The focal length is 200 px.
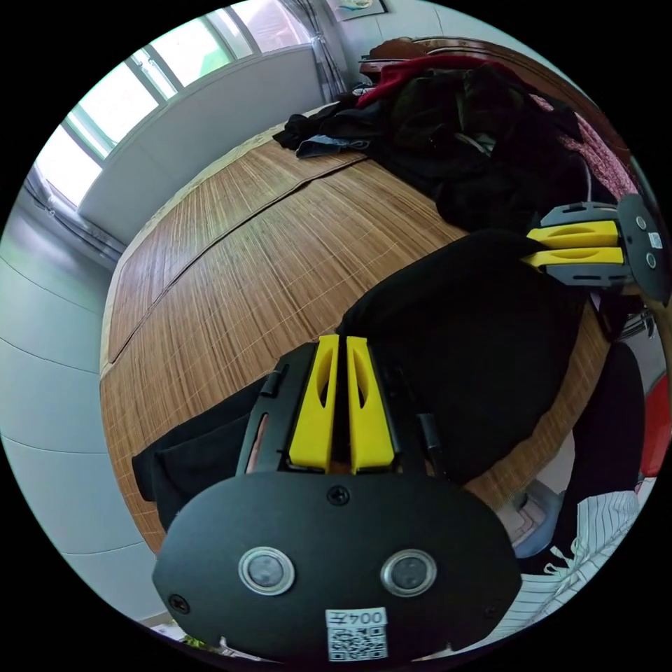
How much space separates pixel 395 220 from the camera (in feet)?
1.255

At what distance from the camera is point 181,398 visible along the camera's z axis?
1.226 ft

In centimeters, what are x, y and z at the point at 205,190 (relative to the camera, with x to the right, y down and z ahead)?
(-67.2, -75.3, 66.6)

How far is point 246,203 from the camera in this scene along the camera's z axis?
51.5 centimetres

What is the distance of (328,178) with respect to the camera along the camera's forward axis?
46.7 cm

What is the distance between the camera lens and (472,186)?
0.325 m

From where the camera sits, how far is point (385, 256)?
1.188 ft

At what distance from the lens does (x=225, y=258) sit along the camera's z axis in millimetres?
452

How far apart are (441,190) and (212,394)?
2.266 feet

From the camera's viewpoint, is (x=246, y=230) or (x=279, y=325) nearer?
(x=279, y=325)

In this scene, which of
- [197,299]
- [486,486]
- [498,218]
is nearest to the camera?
[486,486]

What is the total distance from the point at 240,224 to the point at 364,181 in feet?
1.240

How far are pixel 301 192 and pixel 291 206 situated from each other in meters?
0.061

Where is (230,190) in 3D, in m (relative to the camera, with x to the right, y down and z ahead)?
(-0.442, -0.606, 0.582)

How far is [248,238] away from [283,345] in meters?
0.332

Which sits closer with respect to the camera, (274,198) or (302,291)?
(302,291)

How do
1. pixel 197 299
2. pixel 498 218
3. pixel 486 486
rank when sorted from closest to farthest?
pixel 486 486 < pixel 498 218 < pixel 197 299

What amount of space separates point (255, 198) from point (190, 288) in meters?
0.352

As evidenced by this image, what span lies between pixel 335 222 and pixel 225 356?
0.386m

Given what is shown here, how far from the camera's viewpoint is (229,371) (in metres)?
0.362

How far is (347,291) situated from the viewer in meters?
0.357

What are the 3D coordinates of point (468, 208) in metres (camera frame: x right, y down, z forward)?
(0.286, -0.296, 0.325)

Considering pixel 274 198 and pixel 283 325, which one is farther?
pixel 274 198
